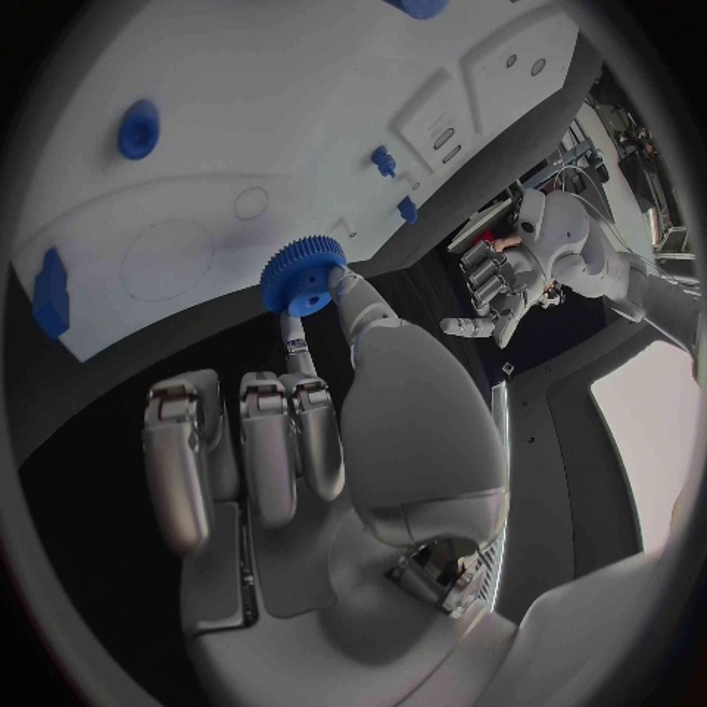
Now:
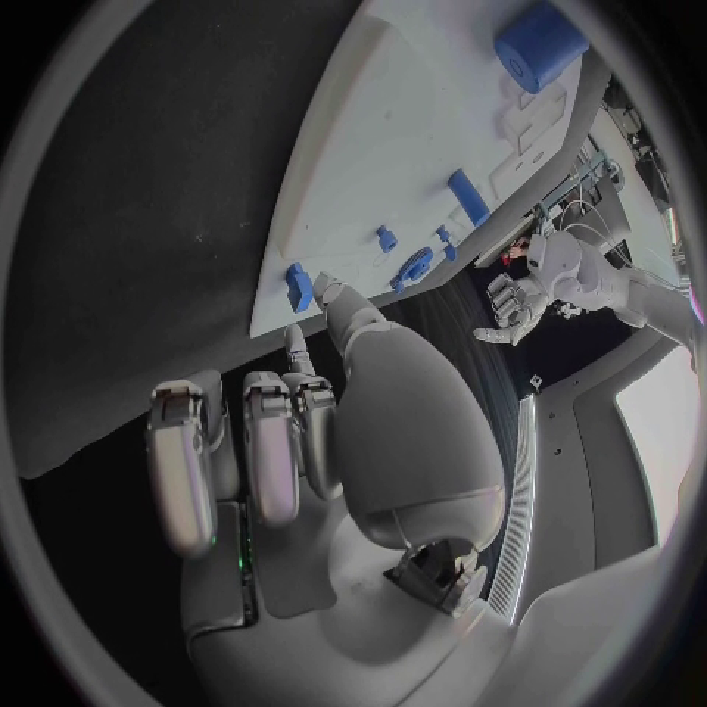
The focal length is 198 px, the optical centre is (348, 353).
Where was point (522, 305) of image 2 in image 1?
[511, 286]
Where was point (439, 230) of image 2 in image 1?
[377, 153]
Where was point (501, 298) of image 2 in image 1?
[481, 274]
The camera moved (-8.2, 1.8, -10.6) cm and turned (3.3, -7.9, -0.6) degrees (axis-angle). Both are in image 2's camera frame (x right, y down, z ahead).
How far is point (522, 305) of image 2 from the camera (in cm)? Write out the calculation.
Same point in image 1: (511, 286)
Lens distortion: too large to triangulate
Depth ≈ 26.6 cm
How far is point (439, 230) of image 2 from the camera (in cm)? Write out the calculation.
Same point in image 1: (377, 153)
Lens distortion: too large to triangulate
Depth ≈ 22.9 cm
